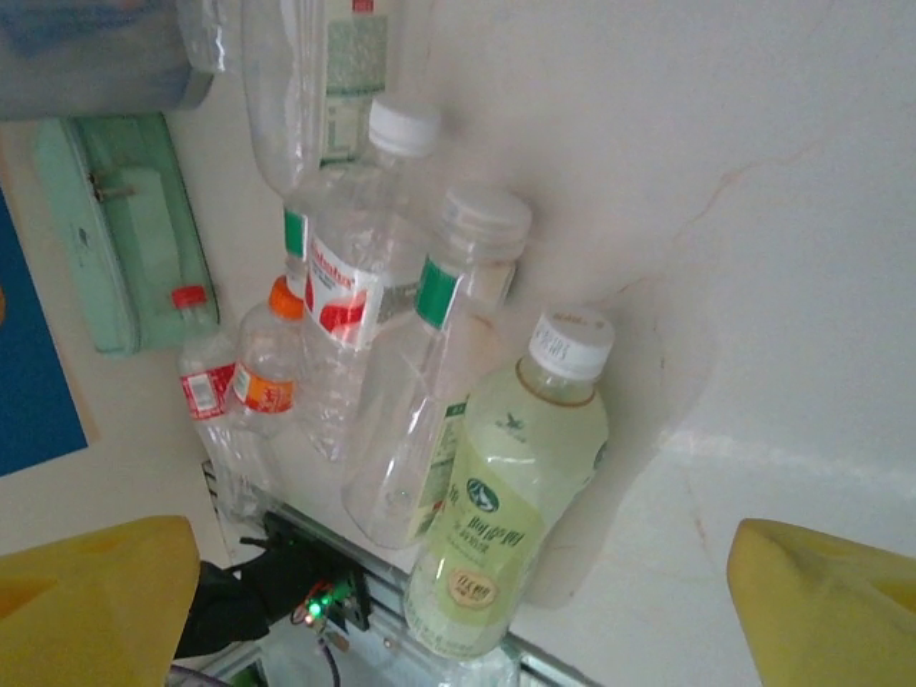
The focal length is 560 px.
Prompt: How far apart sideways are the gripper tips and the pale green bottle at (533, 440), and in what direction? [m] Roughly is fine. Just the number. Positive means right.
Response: +0.03

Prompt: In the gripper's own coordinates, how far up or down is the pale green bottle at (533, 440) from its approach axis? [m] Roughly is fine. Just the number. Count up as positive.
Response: -0.06

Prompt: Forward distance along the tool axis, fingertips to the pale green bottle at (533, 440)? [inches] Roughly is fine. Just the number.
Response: 4

